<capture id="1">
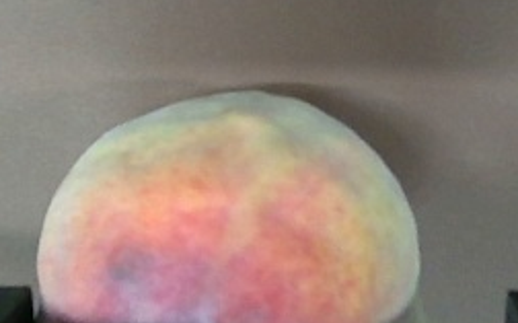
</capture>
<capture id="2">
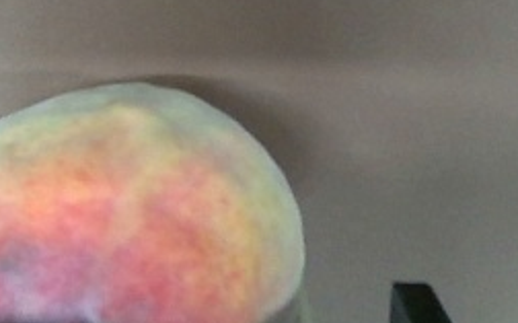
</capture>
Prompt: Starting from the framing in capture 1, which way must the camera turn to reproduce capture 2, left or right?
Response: right

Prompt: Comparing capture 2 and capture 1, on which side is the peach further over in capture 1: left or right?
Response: right

